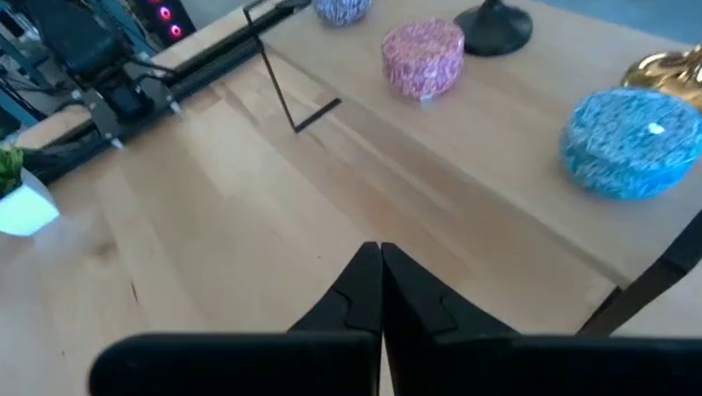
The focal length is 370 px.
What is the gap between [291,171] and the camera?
1.556 ft

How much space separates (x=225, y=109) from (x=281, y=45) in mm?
235

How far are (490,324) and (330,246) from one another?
34.2 cm

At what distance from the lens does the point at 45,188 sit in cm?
51.9

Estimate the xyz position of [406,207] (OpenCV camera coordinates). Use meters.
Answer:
(0.062, 0.011, 0.411)

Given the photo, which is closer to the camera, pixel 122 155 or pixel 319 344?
pixel 319 344

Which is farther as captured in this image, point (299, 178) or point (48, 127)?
point (48, 127)

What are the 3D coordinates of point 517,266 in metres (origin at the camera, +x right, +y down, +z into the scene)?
(0.160, 0.065, 0.351)

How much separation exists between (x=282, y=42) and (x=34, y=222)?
423 mm

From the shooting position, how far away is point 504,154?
0.249 meters

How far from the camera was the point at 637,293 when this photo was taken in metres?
0.184

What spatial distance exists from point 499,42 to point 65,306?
1.766 ft

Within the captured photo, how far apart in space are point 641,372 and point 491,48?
31.5 cm

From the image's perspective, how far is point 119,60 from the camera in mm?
525

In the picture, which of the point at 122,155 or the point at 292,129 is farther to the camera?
the point at 122,155

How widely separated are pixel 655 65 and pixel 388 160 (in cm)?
26.5

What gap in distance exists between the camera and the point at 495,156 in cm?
24.9

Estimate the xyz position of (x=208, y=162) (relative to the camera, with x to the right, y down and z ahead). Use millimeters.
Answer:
(-202, -50, 515)

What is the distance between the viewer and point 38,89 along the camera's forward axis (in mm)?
2107

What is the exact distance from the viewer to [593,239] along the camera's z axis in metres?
0.205

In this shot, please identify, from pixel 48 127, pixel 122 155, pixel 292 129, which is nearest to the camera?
pixel 292 129

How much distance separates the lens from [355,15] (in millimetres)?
365

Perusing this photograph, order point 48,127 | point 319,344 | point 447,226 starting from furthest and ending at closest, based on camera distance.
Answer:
point 48,127 > point 447,226 > point 319,344
